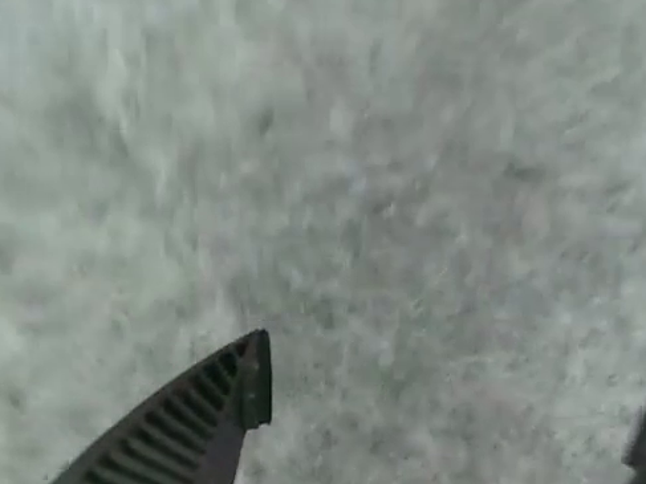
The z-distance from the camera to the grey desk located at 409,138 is 154 millimetres.
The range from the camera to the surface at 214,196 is 149 millimetres.
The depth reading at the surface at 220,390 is 111 millimetres.
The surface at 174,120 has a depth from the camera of 148 millimetres.
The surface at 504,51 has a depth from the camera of 156 millimetres.
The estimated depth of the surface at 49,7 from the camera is 144 millimetres.
